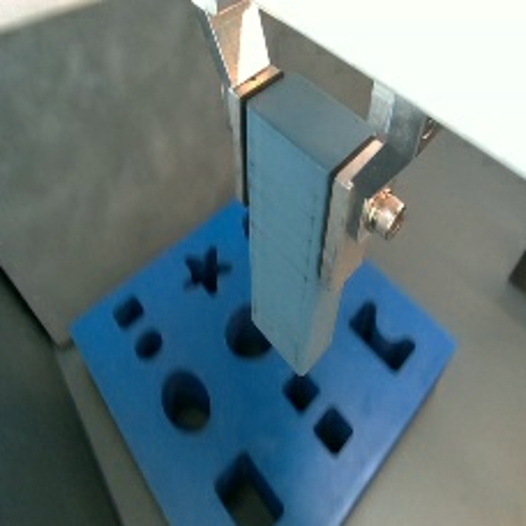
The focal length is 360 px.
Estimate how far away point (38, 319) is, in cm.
34.7
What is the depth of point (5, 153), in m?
0.313
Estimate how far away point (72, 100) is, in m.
0.335
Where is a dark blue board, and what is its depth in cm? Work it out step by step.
Pixel: (218, 427)
Endpoints: (138, 273), (358, 493)
Apparent size = √((358 − 138)² + (493 − 273)²) = 311 px
Physical size ≈ 22.6 cm
Distance = focal length × physical size ÷ apparent size = 360 × 22.6 ÷ 311 = 26.2 cm
